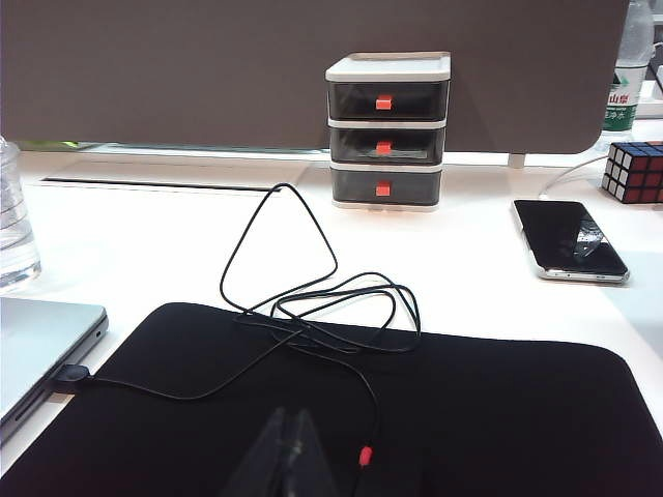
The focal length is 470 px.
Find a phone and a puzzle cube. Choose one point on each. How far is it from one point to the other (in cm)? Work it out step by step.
Phone: at (569, 241), depth ≈ 45.6 cm
Puzzle cube: at (634, 171), depth ≈ 52.9 cm
Gap across the image ≈ 13.5 cm
Depth gap = 52.9 − 45.6 = 7.3 cm
Total distance = √(gap across the image² + depth gap²) = √(13.5² + 7.3²) = 15.3 cm
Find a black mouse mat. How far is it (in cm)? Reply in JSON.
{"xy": [497, 415], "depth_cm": 28.1}
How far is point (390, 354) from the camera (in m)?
0.33
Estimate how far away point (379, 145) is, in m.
0.52
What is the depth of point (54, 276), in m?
0.45
